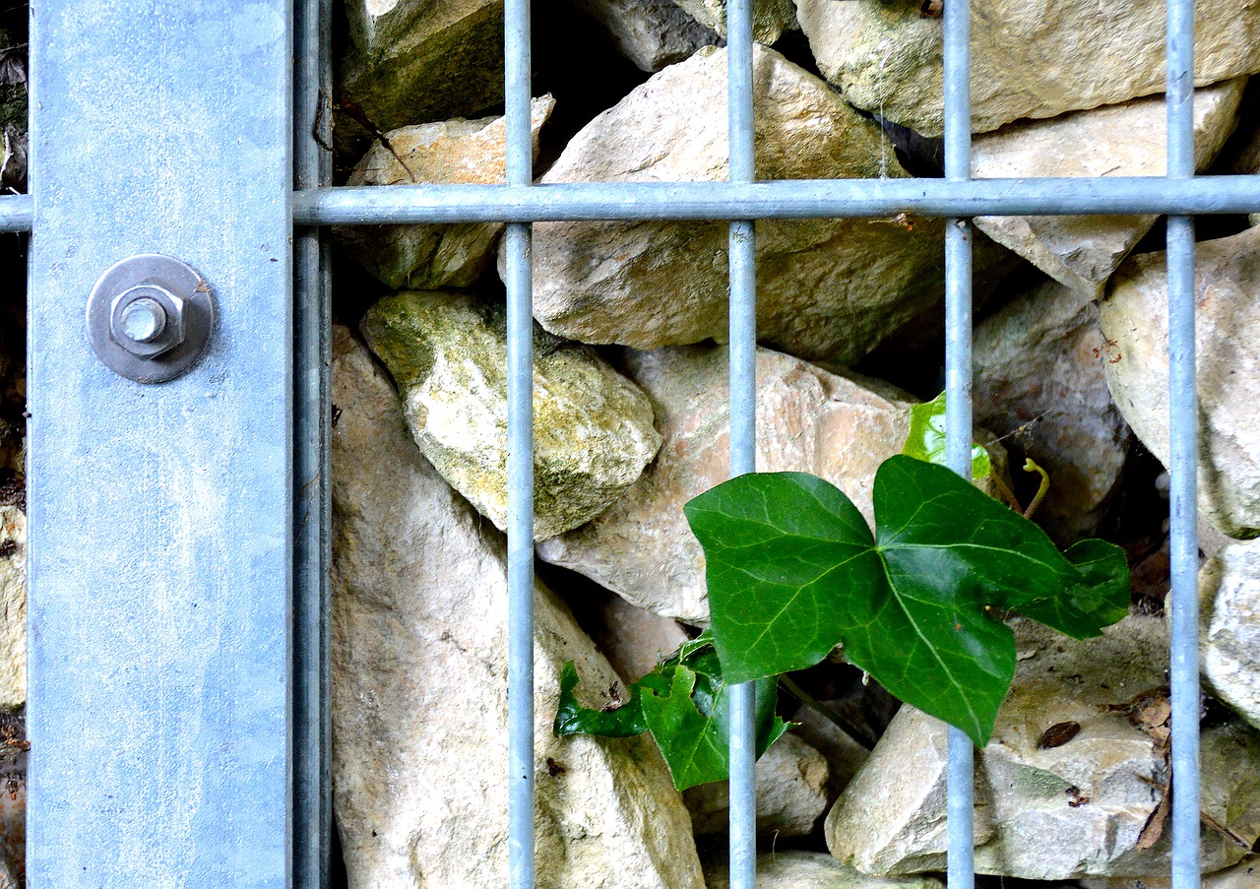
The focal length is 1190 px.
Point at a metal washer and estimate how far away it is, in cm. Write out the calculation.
Position in the image: (171, 283)
Opposite edges: (126, 377), (175, 259)
Size in the image = sqrt((175 - 126)^2 + (377 - 259)^2) = 128 px
Physical size ≈ 2.8 cm
Depth = focal length * physical size / size in the image = 1190 * 2.8 / 128 = 26.0 cm
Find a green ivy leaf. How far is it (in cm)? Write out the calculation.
Position in the image: (894, 584)
Opposite edges: (709, 561), (1124, 610)
Size in the image = sqrt((1124 - 709)^2 + (610 - 561)^2) = 418 px
Physical size ≈ 9.0 cm
Depth = focal length * physical size / size in the image = 1190 * 9.0 / 418 = 25.6 cm
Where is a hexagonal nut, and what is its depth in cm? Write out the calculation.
Position in the image: (148, 319)
Opposite edges: (110, 318), (183, 320)
Size in the image = sqrt((183 - 110)^2 + (320 - 318)^2) = 73 px
Physical size ≈ 1.6 cm
Depth = focal length * physical size / size in the image = 1190 * 1.6 / 73 = 26.1 cm
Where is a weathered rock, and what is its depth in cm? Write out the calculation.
Position in the image: (693, 261)
Opposite edges: (538, 223), (1003, 254)
Size in the image = sqrt((1003 - 538)^2 + (254 - 223)^2) = 466 px
Physical size ≈ 11.5 cm
Depth = focal length * physical size / size in the image = 1190 * 11.5 / 466 = 29.4 cm
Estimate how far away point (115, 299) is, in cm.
26.0
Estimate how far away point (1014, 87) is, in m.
0.285
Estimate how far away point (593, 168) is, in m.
0.285
